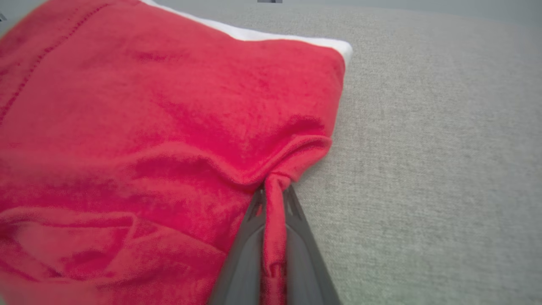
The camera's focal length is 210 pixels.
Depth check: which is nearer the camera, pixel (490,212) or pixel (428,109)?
pixel (490,212)
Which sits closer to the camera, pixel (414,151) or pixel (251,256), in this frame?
pixel (251,256)
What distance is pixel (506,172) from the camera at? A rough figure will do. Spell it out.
ten centimetres
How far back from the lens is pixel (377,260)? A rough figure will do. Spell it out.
eight centimetres
